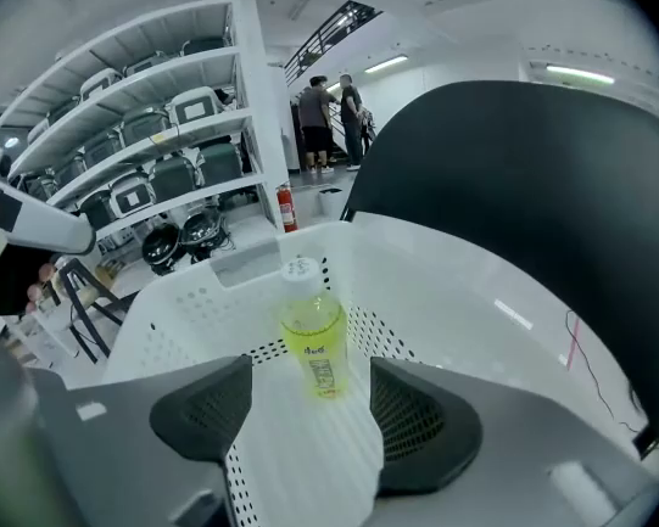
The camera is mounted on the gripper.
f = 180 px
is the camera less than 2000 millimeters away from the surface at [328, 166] no
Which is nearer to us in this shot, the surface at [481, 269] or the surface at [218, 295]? The surface at [481, 269], by the look of it.
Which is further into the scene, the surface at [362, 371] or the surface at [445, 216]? I think the surface at [362, 371].
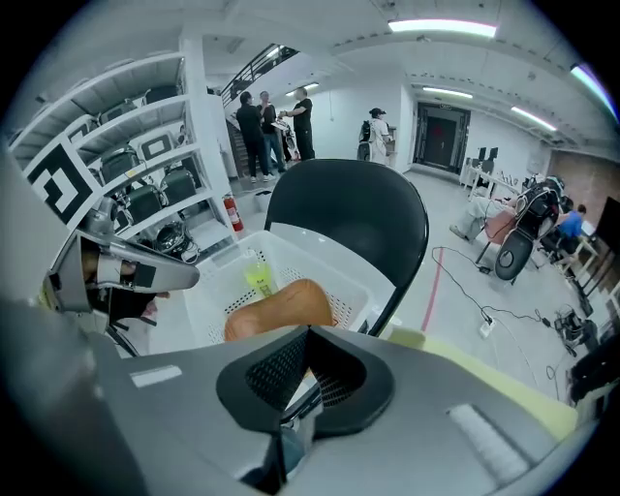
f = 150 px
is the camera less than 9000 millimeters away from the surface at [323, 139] yes
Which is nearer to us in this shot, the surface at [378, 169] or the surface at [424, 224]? The surface at [424, 224], by the look of it.
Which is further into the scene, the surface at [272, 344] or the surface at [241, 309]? I think the surface at [241, 309].
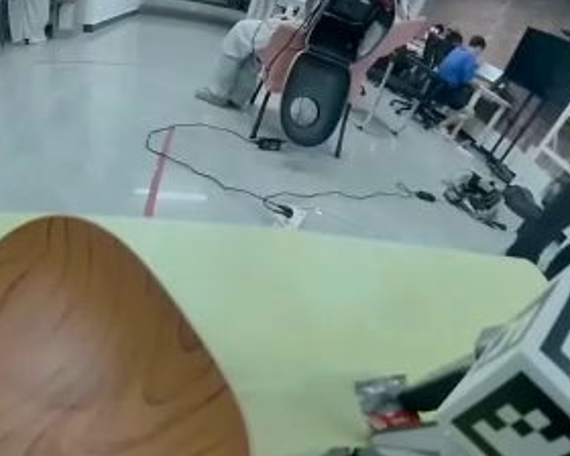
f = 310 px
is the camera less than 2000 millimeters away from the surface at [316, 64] yes
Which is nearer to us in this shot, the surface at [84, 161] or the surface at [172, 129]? The surface at [84, 161], by the look of it.
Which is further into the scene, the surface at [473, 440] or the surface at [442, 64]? I think the surface at [442, 64].
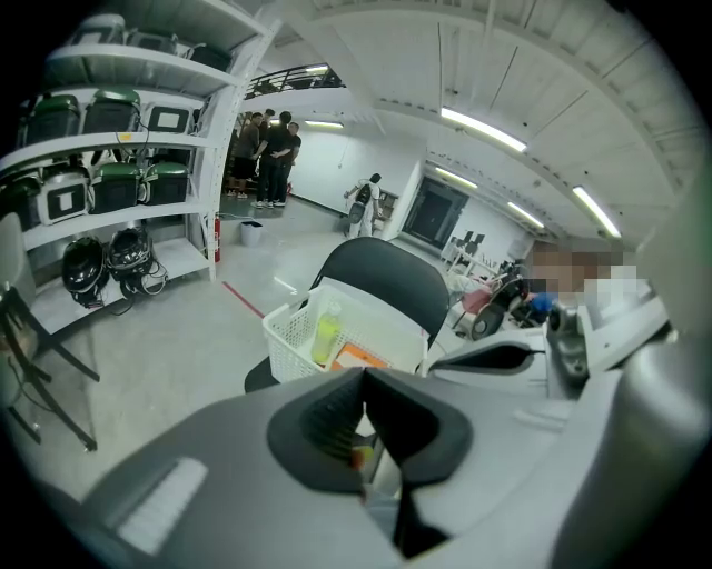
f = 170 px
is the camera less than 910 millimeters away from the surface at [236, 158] no
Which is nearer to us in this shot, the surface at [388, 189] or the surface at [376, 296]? The surface at [376, 296], by the look of it.
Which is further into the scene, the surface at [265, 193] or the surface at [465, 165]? I think the surface at [465, 165].
